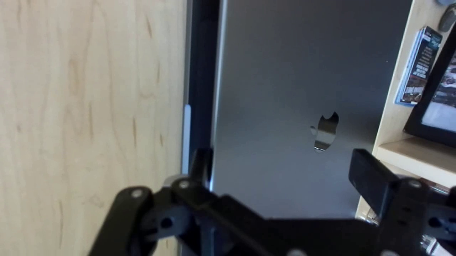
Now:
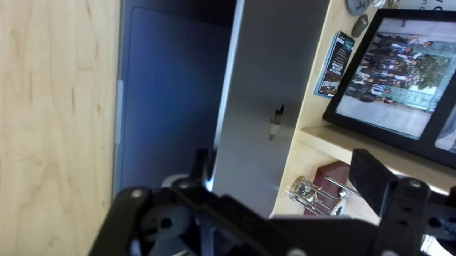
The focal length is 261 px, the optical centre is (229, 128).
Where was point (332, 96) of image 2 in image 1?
[415, 103]
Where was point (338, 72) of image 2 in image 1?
[423, 75]
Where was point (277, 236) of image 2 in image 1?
on the gripper
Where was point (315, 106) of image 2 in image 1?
[397, 118]
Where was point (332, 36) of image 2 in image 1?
[416, 33]
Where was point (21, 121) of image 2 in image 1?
[82, 159]
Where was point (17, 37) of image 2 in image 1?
[76, 67]
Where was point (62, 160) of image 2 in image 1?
hidden
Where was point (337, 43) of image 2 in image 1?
[422, 41]
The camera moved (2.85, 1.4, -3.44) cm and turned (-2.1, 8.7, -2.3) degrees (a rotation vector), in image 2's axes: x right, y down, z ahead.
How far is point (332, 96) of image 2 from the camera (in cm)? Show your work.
Same point in image 1: (415, 103)
Lens distortion: small
Corrected for the turn = (415, 103) rotated by (2.1, -8.7, 2.3) degrees = (362, 102)
Parallax in x = 362 - 332 = 30 px
Pixels from centre = 362 - 229 = 133 px
Depth = (focal length · move right - pixels from centre · move ahead) / parallax = (261 · 2.85 - 133 · (-3.44)) / 30 = (743.85 - (-457.52)) / 30 = 1201.37 / 30 = 40.0 cm
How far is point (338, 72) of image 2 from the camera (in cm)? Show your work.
Same point in image 1: (423, 75)
Lens distortion: small
Corrected for the turn = (423, 75) rotated by (2.1, -8.7, 2.3) degrees = (370, 77)
Parallax in x = 370 - 338 = 32 px
Pixels from centre = 370 - 229 = 141 px
Depth = (focal length · move right - pixels from centre · move ahead) / parallax = (261 · 2.85 - 141 · (-3.44)) / 32 = (743.85 - (-485.04)) / 32 = 1228.89 / 32 = 38.4 cm
